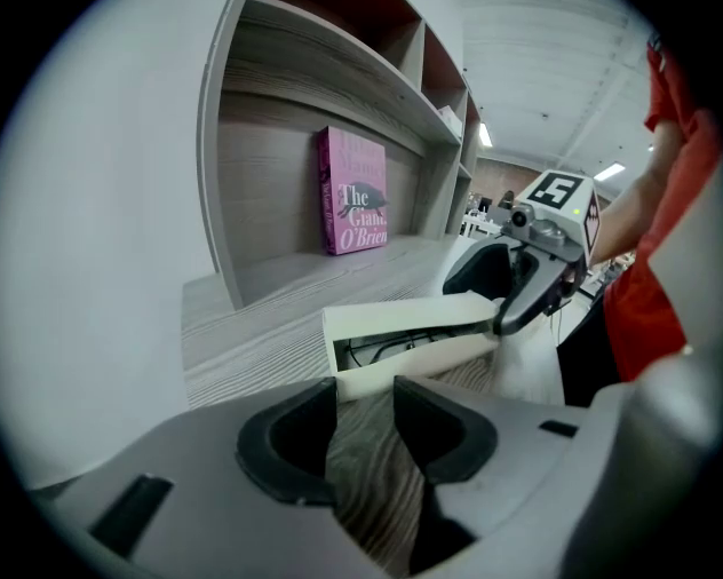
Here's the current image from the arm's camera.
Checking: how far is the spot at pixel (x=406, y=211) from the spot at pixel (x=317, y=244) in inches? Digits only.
14.7

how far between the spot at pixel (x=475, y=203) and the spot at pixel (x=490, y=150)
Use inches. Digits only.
116.9

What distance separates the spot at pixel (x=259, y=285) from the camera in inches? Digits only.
8.9

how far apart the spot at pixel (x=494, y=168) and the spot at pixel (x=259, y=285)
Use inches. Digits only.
243.8

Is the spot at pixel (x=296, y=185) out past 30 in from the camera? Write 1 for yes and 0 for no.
0

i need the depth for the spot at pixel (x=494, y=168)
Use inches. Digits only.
140.2

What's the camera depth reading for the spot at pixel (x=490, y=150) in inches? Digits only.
129.4

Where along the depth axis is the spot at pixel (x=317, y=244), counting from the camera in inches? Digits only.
14.6

